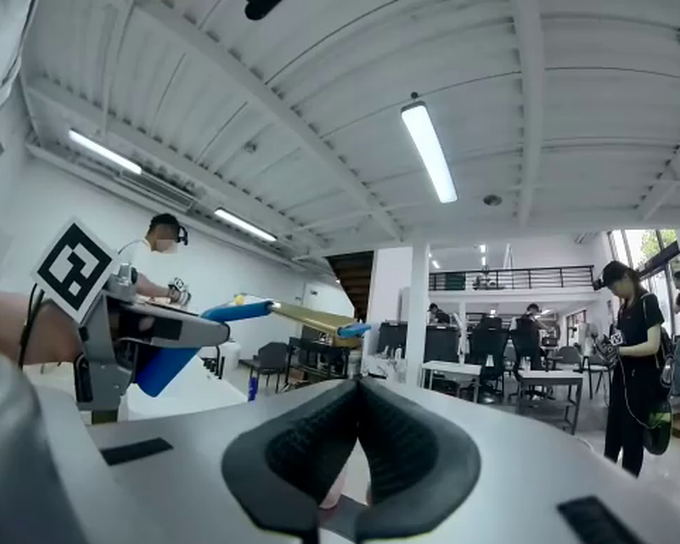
Find out if point (254, 167) is farther than 2 metres from the camera
Reply YES or NO.
YES
Looking at this photo, what's the depth of point (320, 233)? Roughly is fine.
4.5 metres
Along the viewing direction, how far away is point (299, 179)? Roughly is fine.
2.8 metres
the camera and point (215, 230) less than 2 metres apart? Reply YES or NO.
NO
depth from camera for point (529, 324)
Roughly is fine.
2.2 metres
